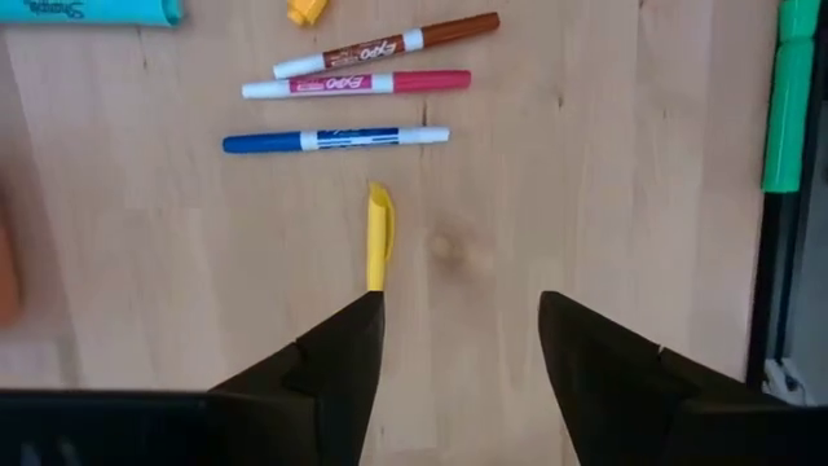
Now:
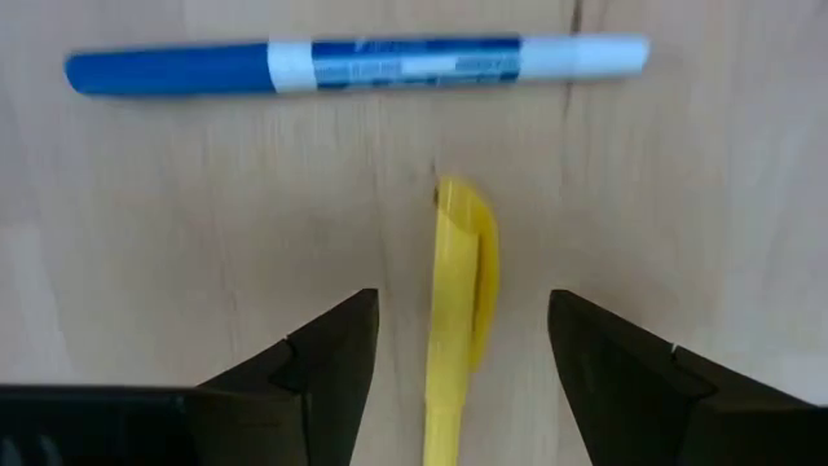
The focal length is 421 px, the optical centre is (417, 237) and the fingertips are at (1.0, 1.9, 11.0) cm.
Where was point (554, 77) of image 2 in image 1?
[414, 143]
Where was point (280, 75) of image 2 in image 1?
[304, 144]
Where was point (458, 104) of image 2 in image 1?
[376, 153]
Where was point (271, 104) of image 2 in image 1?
[300, 156]
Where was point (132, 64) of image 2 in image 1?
[248, 141]
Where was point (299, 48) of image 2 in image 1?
[312, 134]
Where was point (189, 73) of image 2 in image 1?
[270, 145]
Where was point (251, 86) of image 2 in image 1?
[292, 148]
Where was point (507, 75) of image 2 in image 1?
[394, 142]
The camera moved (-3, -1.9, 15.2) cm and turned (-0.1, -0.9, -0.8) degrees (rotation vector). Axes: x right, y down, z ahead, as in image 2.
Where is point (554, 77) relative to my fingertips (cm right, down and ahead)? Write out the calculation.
In image 1: (414, 143)
Lens distortion: small
With the camera's turn undone = (414, 143) rotated by (0.1, 0.9, 0.8) degrees = (422, 142)
Disparity in x = 422 - 554 = -132 px
Pixels from centre = 422 - 417 = 5 px
Depth = (focal length * move right - pixels from centre * move ahead) / disparity = (421 * (-3) - 5 * 15.2) / (-132) = (-1263 - 76) / (-132) = -1339 / (-132) = 10.1 cm
Right of the camera = (x - centre x) * depth / focal length = (554 - 417) * 10.1 / 421 = 3.3 cm
Down from the camera = (y - centre y) * depth / focal length = (77 - 237) * 10.1 / 421 = -3.8 cm
From the fingertips = (right, down, depth) - fingertips = (3.3, -3.8, 10.1) - (1.0, 1.9, 11.0) = (2.3, -5.7, -0.9) cm
Would closing now pinch that exact spot? no
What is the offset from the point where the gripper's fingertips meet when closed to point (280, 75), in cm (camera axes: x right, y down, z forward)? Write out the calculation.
In image 1: (304, 144)
Lens distortion: small
With the camera's turn undone = (304, 144) rotated by (0.1, 0.9, 0.8) degrees = (312, 142)
Disparity in y = 142 - 75 = 67 px
Pixels from centre = 142 - 237 = -95 px
Depth = (focal length * move down - pixels from centre * move ahead) / disparity = (421 * (-1.9) - (-95) * 15.2) / 67 = (-799.9 - (-1444)) / 67 = 644.1 / 67 = 9.6 cm
Right of the camera = (x - centre x) * depth / focal length = (280 - 417) * 9.6 / 421 = -3.1 cm
Down from the camera = (y - centre y) * depth / focal length = (75 - 237) * 9.6 / 421 = -3.7 cm
From the fingertips = (right, down, depth) - fingertips = (-3.1, -3.7, 9.6) - (1.0, 1.9, 11.0) = (-4.1, -5.6, -1.4) cm
Would closing now pinch that exact spot? no
